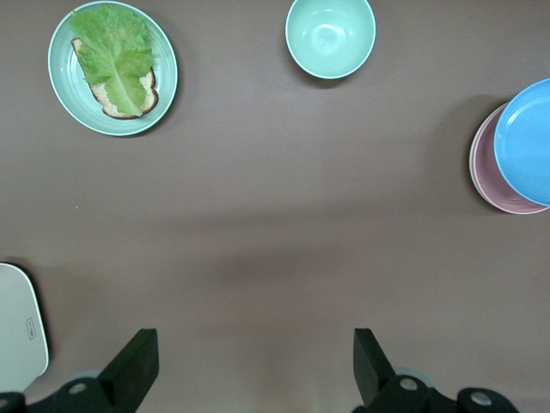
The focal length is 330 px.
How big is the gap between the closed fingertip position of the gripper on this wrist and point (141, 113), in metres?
0.442

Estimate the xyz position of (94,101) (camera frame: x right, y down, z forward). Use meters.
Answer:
(-0.301, -0.177, 0.542)

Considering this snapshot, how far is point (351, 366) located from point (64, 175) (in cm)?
64.2

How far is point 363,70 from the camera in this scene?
55.3 centimetres

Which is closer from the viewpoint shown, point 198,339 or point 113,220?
point 113,220

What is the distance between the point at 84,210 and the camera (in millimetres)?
585

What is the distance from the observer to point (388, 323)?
64.3 centimetres

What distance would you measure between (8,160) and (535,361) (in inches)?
41.84

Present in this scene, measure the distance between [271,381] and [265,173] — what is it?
414 millimetres

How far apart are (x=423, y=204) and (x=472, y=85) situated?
216mm

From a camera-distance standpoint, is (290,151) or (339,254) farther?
(339,254)

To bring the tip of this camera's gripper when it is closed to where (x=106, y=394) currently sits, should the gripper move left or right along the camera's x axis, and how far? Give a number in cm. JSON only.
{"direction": "left", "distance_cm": 4.6}

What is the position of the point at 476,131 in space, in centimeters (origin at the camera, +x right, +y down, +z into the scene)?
(34.8, -13.8, 57.8)

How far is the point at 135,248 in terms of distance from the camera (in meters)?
0.601

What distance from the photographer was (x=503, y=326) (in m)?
0.652

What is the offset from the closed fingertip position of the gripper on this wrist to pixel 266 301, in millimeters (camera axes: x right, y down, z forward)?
(-10, 110, 463)

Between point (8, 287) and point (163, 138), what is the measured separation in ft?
1.215

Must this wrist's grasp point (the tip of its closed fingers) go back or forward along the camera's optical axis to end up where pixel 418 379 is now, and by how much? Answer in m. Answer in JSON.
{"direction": "back", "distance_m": 0.059}

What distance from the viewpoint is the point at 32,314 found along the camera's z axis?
596mm

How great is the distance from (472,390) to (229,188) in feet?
1.688

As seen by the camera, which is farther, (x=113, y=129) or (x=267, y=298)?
(x=267, y=298)

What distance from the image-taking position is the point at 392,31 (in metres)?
0.542

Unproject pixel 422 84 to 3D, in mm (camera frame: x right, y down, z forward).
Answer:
(245, -212, 560)

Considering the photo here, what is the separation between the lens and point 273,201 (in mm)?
591

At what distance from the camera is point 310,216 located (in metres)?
0.598
